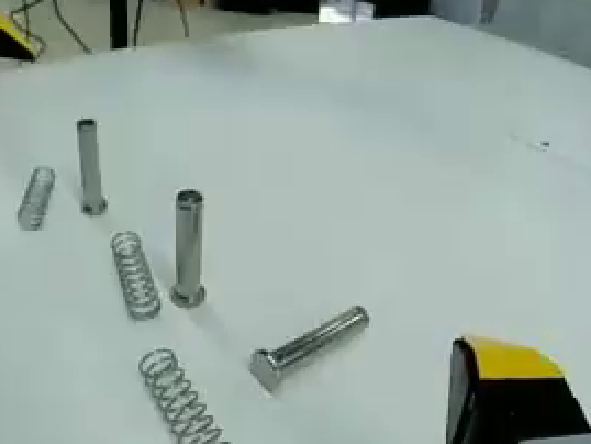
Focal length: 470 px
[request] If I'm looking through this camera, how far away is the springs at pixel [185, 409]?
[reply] 16.9 cm.
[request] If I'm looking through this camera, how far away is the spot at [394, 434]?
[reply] 17.2 cm.
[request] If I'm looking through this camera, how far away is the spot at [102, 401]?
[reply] 16.3 cm.
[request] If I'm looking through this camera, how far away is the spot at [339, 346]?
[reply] 20.8 cm.
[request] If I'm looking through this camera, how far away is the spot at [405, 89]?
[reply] 54.1 cm.
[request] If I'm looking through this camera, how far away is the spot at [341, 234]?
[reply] 28.1 cm.
